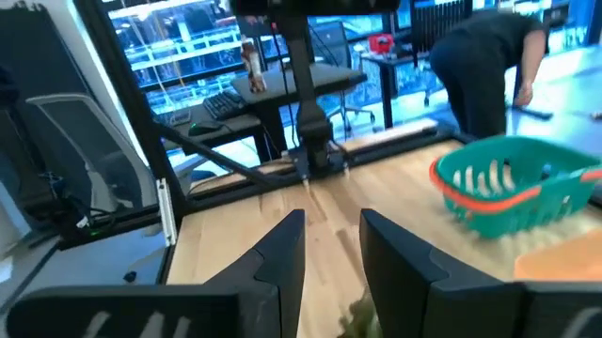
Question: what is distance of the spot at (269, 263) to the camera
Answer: 6.6 centimetres.

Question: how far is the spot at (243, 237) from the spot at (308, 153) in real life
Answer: 26.6 centimetres.

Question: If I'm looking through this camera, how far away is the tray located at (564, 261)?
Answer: 38.6 centimetres.

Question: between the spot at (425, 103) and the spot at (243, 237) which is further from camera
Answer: The spot at (425, 103).

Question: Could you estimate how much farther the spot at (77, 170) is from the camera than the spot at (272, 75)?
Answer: 34.5 centimetres.

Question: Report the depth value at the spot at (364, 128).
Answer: 339.7 centimetres.

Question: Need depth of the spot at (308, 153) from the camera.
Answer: 76.4 centimetres.

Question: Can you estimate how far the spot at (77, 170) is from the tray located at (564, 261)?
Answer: 216.8 centimetres.

